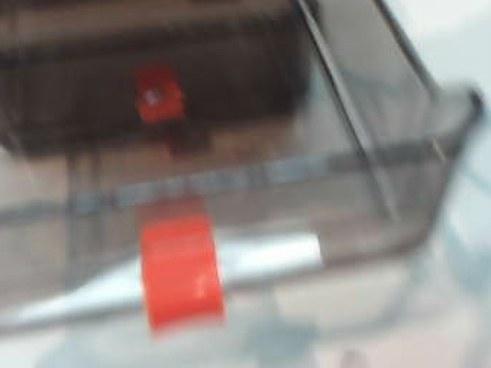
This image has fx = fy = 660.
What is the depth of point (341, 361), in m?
0.200
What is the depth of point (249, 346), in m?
0.204
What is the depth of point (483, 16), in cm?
33.3
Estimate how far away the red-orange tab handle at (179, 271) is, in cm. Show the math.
Real span ~ 2.1 cm
Edge pixels: (171, 219), (187, 319)
Span in pixels = sqrt((187 - 171)**2 + (319 - 219)**2) = 101 px
Depth = focal length * real span / span in pixels = 660 * 2.1 / 101 = 13.7 cm
